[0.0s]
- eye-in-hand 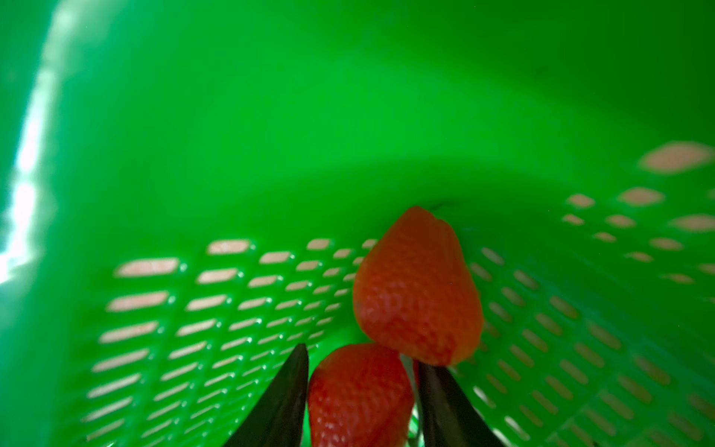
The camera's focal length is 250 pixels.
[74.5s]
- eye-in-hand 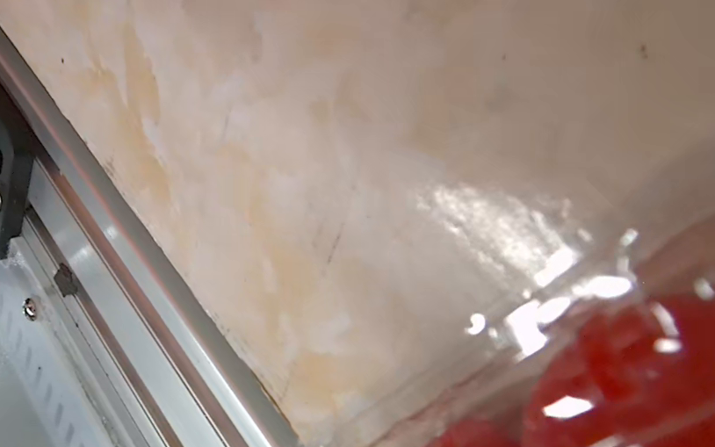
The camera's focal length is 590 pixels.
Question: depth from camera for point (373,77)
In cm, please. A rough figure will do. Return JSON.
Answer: {"value_cm": 13}

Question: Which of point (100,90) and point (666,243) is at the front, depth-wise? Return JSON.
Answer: {"value": "point (666,243)"}

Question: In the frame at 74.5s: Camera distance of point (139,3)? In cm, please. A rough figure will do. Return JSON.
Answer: {"value_cm": 16}

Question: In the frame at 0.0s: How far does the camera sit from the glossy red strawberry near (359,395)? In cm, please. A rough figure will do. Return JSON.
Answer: {"value_cm": 7}

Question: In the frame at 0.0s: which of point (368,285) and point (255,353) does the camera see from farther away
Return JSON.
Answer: {"value": "point (255,353)"}

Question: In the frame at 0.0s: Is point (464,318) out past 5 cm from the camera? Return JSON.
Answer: {"value": true}

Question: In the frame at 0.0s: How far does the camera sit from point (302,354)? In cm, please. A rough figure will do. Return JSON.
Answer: {"value_cm": 8}

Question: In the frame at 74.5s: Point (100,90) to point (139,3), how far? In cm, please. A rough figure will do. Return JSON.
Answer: {"value_cm": 3}

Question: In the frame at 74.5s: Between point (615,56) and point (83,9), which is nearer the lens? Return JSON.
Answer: {"value": "point (615,56)"}

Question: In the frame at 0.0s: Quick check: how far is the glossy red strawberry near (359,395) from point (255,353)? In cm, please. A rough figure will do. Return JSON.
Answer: {"value_cm": 5}

